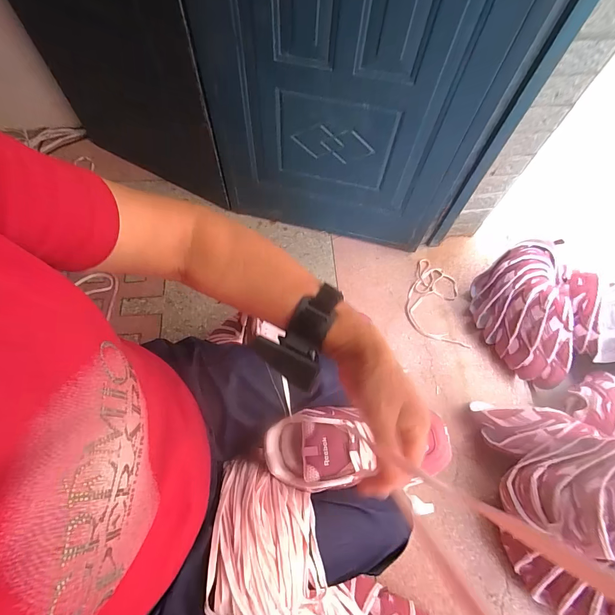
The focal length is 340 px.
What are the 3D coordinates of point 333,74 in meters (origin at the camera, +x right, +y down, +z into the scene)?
(0.054, -0.497, 0.742)

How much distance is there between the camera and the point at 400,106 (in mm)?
768

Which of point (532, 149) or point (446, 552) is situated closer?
point (446, 552)

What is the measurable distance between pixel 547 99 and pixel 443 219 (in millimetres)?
365

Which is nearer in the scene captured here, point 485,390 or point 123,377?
point 123,377

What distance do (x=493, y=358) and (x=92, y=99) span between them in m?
1.922

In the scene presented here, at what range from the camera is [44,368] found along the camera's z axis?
0.185m

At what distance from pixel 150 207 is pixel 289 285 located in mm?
132

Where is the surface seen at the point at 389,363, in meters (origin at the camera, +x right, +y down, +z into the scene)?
(0.067, 0.046, 0.283)

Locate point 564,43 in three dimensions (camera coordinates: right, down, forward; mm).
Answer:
(475, -490, 660)

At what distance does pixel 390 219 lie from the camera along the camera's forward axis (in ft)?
3.479

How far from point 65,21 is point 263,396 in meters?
1.533

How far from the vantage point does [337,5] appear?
0.618m

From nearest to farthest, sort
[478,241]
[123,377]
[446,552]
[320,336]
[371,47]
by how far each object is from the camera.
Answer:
[123,377]
[320,336]
[371,47]
[446,552]
[478,241]

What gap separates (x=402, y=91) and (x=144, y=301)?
2.936ft

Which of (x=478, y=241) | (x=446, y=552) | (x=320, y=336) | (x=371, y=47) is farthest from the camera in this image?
(x=478, y=241)

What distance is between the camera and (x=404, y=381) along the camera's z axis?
0.277 m

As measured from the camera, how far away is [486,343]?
3.474ft

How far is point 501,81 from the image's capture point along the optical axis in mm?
691

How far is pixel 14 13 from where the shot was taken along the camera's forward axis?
126.8 centimetres

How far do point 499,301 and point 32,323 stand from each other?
42.90 inches

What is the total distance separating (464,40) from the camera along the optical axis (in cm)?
64.1
